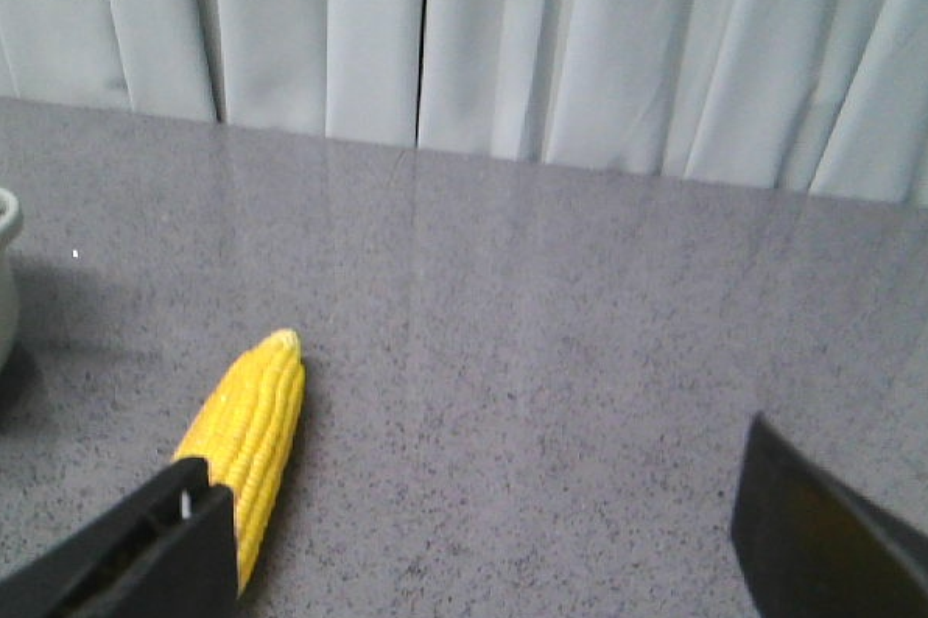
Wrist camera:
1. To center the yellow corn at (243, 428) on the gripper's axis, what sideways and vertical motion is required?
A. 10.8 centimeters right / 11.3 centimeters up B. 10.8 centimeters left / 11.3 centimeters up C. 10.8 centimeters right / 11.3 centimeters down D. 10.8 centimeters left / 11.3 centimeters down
D.
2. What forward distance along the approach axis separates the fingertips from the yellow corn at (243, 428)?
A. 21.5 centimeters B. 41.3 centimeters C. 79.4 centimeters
A.
